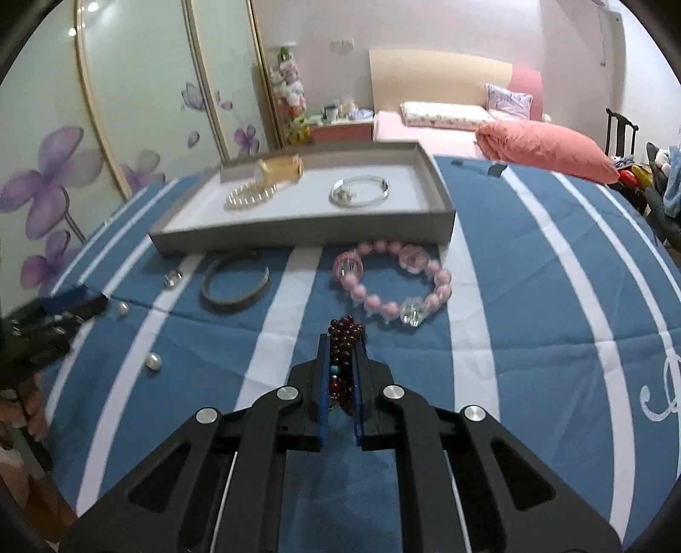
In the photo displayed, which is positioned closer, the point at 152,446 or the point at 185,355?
the point at 152,446

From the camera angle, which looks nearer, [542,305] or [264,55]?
[542,305]

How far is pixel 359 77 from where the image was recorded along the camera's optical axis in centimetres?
165.9

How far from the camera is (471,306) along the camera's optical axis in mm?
171

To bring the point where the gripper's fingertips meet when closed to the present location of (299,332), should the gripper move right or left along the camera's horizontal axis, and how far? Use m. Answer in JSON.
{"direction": "left", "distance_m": 0.029}

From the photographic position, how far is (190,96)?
1.017 metres

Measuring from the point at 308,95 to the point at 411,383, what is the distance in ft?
7.631

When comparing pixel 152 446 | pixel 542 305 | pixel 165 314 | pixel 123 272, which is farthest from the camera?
pixel 123 272

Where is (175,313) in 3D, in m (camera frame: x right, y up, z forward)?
(-0.148, -0.033, 0.201)

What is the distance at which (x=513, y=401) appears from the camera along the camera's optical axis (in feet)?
0.386

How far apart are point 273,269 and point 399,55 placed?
6.970 feet

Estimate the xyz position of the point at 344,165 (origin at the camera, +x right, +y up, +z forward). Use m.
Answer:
(0.007, 0.162, 0.361)

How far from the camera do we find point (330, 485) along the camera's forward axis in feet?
0.341

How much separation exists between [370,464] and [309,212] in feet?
0.798

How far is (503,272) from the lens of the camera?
0.617 feet

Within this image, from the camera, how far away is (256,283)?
0.213 metres

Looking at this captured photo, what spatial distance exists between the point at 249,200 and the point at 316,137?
1750 millimetres

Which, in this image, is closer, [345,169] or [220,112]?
[345,169]

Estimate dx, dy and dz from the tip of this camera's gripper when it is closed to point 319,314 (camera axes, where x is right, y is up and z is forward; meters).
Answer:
(-0.015, 0.009, 0.055)

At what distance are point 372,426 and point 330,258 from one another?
17.3 cm

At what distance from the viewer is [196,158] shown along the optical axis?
1194 mm

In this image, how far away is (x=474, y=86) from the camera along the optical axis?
1.452 m

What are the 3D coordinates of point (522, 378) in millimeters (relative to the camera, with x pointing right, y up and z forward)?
(114, -64, 126)

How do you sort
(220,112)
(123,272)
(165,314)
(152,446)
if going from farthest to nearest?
(220,112) → (123,272) → (165,314) → (152,446)

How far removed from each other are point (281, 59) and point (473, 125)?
1.490 metres

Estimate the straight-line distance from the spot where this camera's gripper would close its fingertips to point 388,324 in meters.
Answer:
0.053

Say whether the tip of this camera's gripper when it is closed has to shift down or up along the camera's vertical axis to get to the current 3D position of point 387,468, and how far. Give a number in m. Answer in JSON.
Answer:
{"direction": "down", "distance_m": 0.063}
